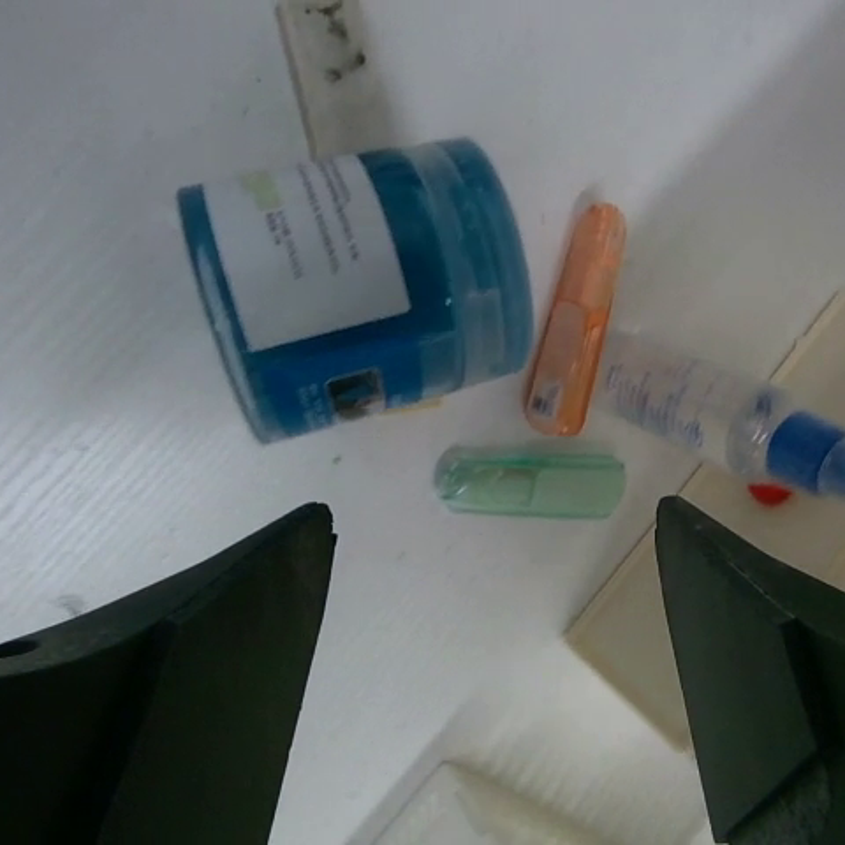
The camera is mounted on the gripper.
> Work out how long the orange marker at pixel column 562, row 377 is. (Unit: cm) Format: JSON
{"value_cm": 8.5}
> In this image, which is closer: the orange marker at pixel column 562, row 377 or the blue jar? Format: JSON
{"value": "blue jar"}
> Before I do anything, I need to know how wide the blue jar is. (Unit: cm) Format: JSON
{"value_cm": 7.0}
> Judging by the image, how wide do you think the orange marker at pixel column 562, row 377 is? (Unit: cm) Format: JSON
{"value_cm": 2.1}
